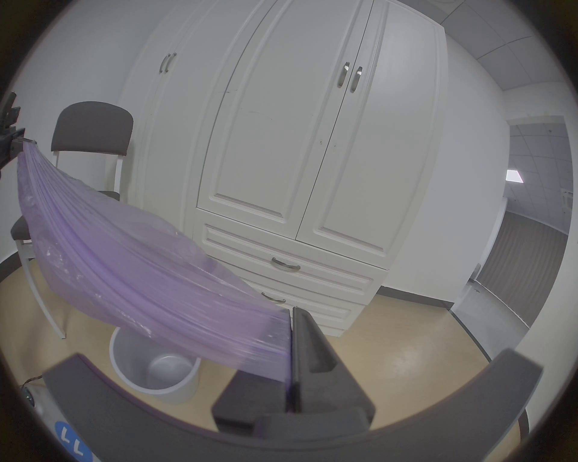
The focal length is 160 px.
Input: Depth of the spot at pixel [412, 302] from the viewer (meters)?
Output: Roughly 1.262 m from the viewpoint.
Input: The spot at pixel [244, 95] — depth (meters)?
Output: About 0.406 m.
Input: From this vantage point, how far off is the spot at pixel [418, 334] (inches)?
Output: Around 32.5 in.
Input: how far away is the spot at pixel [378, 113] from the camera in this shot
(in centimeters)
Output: It's 39.5 cm away.
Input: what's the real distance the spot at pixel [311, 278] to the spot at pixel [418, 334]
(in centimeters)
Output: approx 109.6 cm
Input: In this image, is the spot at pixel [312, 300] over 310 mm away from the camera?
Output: Yes
